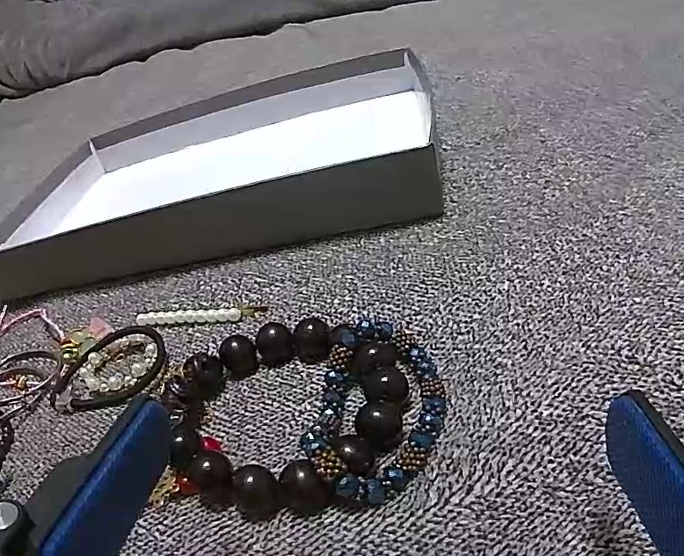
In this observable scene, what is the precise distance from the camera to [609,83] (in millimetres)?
335

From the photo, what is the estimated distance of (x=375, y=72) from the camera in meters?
0.394

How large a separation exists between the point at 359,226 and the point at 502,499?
0.516 feet

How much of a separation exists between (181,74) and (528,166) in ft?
1.817

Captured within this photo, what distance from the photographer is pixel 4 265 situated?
0.288 meters

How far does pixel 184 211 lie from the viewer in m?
0.258

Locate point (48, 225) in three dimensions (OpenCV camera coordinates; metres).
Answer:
(-0.227, -0.037, 0.373)

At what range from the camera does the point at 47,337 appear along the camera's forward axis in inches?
10.28

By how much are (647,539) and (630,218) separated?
0.145 metres

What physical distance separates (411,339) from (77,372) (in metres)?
0.154

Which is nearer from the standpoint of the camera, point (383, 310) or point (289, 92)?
point (383, 310)

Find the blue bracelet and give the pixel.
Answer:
(389, 423)

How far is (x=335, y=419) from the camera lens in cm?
16.9

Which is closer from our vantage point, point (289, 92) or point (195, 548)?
point (195, 548)

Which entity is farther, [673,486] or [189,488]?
[189,488]

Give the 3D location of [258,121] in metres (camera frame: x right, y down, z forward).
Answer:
(-0.068, -0.125, 0.422)

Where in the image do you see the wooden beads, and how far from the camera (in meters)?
(294, 405), 0.181 meters

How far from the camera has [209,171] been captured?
0.383 meters

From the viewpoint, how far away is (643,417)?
92 mm
